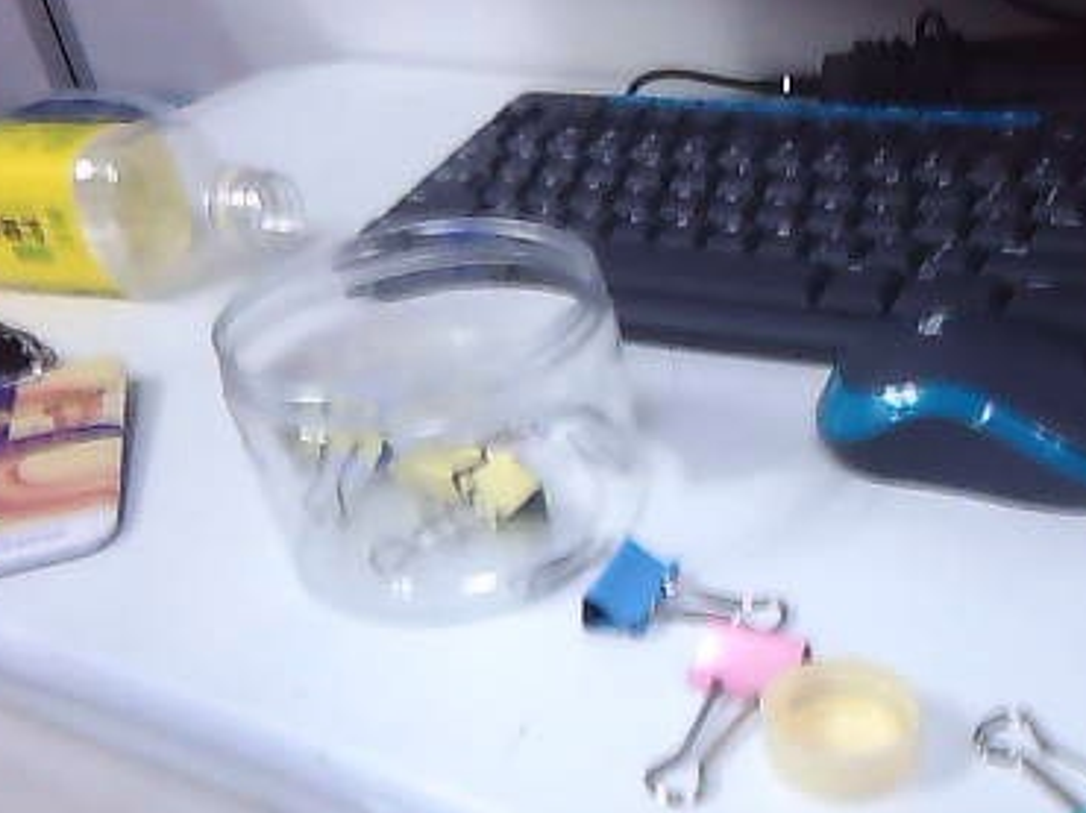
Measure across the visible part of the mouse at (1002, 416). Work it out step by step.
Physical size ≈ 4.5 cm
Edges: (989, 494), (1019, 323)
Size in the image = √((1019 − 989)² + (494 − 323)²) = 174 px
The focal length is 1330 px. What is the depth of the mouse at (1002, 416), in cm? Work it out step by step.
Depth = focal length × physical size ÷ size in the image = 1330 × 4.5 ÷ 174 = 34.4 cm
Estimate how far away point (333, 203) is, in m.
0.587
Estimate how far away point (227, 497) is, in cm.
39.7
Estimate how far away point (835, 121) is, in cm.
50.2
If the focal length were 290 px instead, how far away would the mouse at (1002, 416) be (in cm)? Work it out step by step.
Depth = focal length × physical size ÷ size in the image = 290 × 4.5 ÷ 174 = 7.5 cm
